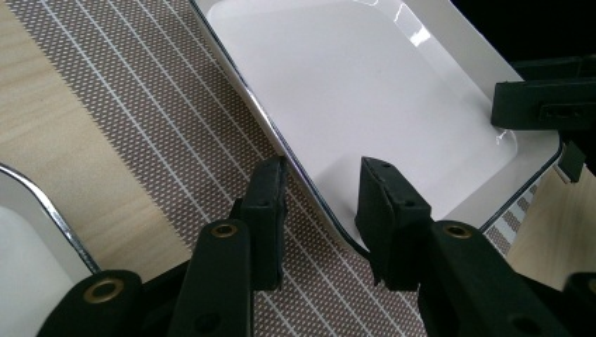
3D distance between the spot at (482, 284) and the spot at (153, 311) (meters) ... 0.063
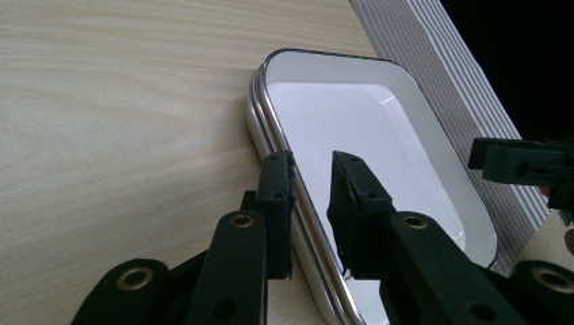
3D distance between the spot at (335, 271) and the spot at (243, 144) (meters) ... 0.077
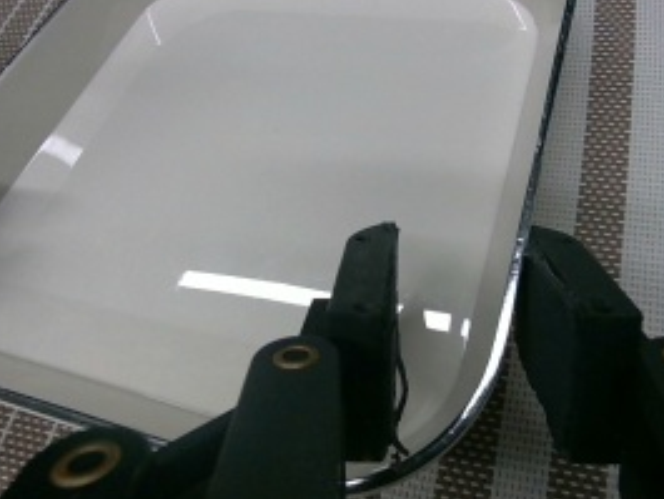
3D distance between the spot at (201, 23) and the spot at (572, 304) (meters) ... 0.163
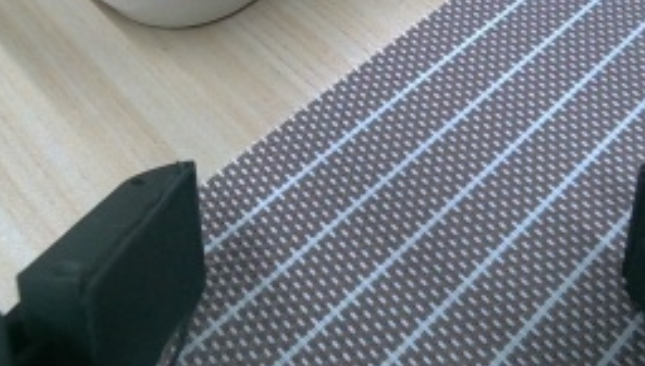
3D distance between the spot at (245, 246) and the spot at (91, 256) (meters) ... 0.044
